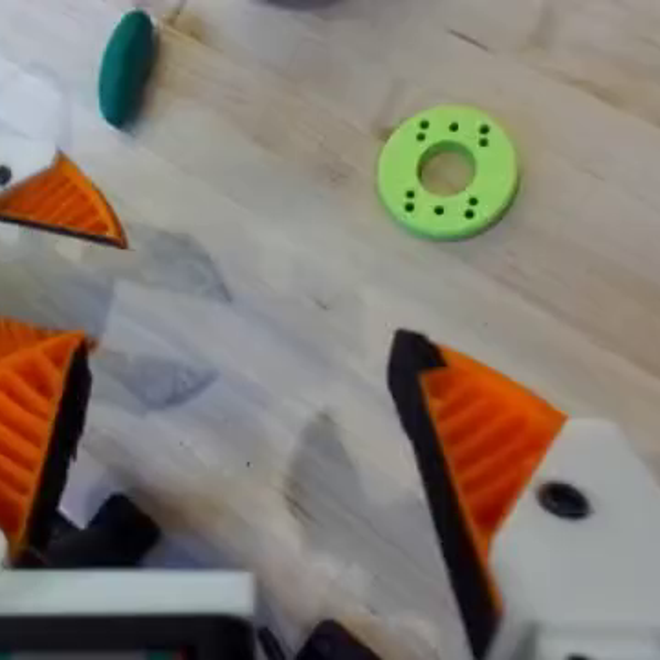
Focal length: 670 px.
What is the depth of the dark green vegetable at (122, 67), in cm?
50.2
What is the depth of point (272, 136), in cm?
49.7
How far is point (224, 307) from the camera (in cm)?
49.1
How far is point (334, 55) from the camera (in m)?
0.49
